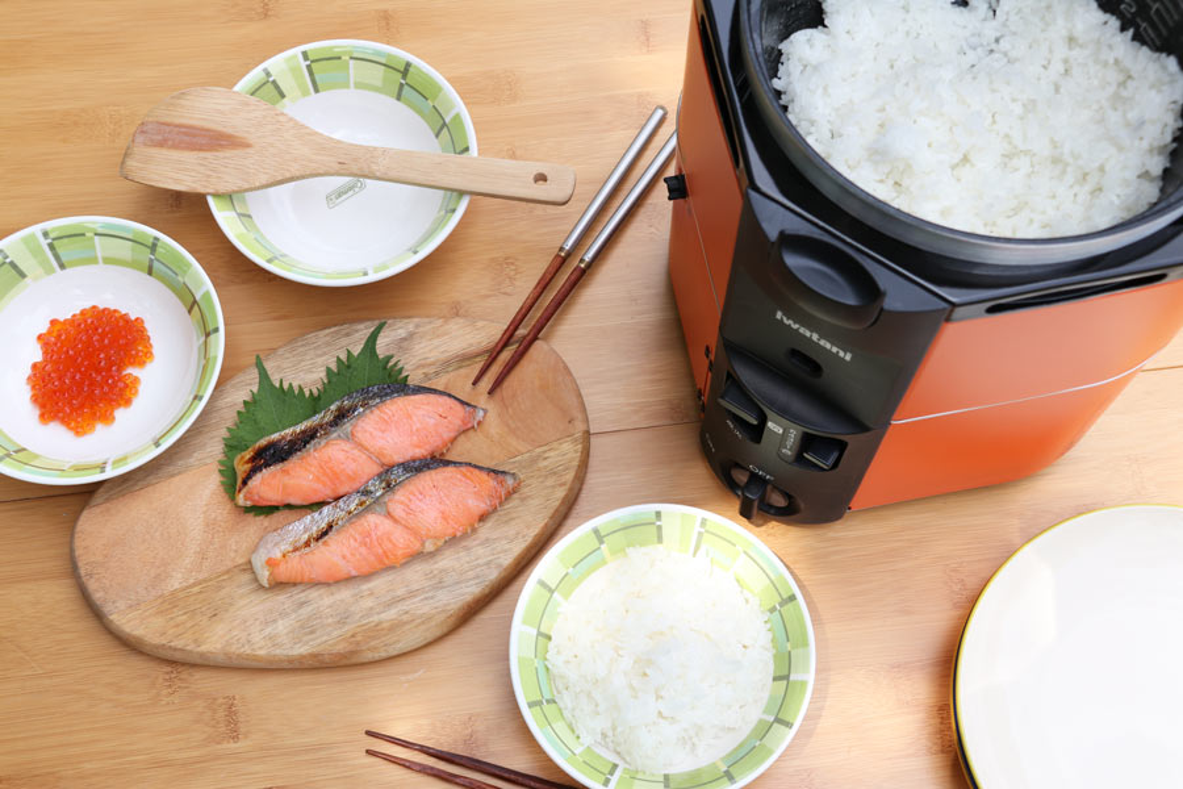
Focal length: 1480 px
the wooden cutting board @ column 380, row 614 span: 27.5 cm.
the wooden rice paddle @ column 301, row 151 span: 24.4 cm.
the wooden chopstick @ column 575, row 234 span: 19.0 cm.
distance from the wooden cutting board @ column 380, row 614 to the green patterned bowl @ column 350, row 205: 24.0 cm.
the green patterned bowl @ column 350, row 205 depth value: 84.4 cm.
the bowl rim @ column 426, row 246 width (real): 14.2 cm.
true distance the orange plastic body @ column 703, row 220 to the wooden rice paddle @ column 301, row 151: 24.5 cm.
